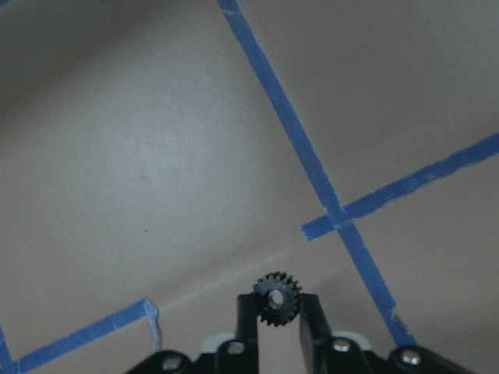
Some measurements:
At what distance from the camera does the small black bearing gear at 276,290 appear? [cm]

about 15.6cm

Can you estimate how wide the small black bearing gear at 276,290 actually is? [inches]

about 0.7in

